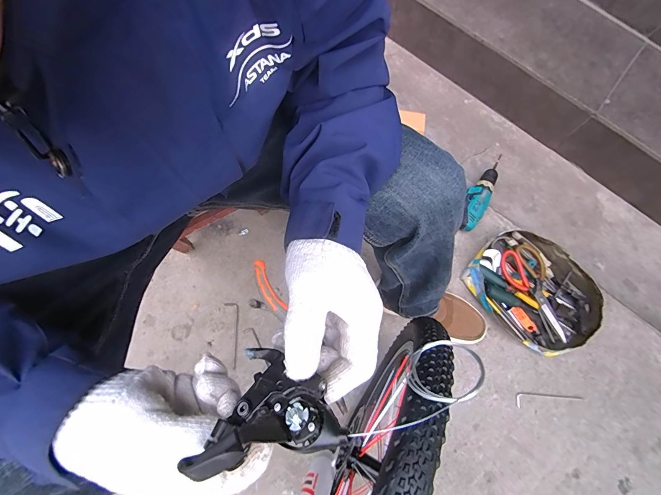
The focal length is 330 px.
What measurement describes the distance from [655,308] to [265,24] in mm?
1076

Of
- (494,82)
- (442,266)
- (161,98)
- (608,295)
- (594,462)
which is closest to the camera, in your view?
(161,98)

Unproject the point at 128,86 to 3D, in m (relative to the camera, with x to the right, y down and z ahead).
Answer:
(-0.118, -0.094, 0.194)

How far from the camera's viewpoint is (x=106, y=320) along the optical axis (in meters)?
0.38

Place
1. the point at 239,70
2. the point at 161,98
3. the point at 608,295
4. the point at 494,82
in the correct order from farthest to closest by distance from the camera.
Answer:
1. the point at 494,82
2. the point at 608,295
3. the point at 239,70
4. the point at 161,98

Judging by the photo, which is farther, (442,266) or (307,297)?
(442,266)

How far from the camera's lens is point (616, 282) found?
0.84m

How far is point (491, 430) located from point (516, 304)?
0.29 metres

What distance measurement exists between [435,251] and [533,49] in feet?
2.44

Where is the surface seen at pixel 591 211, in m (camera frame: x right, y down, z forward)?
(0.709, -0.098, 0.898)

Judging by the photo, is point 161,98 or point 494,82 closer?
point 161,98

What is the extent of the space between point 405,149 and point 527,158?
0.76m

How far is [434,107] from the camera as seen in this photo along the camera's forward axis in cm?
99.3

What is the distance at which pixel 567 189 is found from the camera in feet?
3.01

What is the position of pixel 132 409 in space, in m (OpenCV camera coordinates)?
(-0.134, 0.110, 0.224)

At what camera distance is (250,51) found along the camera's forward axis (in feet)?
0.82

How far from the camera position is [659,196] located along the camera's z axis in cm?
80.5

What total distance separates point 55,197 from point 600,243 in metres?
1.10

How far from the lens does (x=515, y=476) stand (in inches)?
28.88

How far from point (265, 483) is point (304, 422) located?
2.183ft

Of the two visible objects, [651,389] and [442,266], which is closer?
[442,266]

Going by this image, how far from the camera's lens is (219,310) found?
815mm

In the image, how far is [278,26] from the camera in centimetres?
23.4
